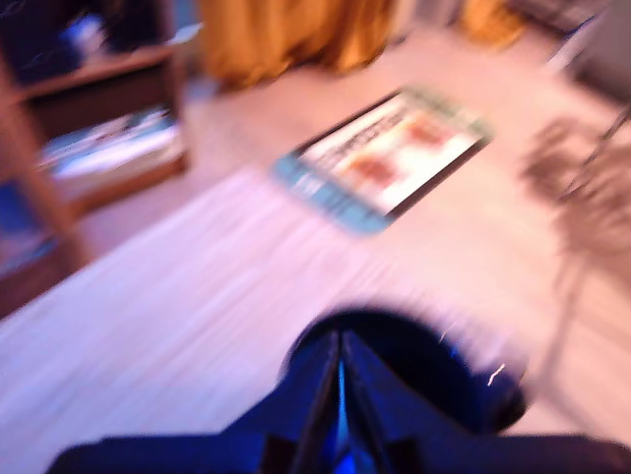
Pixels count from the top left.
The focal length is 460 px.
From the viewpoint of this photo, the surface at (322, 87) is 183.2cm away.
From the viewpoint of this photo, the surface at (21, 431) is 24.4cm away.
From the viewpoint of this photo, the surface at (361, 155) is 157.6cm away.
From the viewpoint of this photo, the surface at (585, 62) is 212.3cm away.
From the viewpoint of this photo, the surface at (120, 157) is 119.3cm away.
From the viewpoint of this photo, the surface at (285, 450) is 6.0cm away.
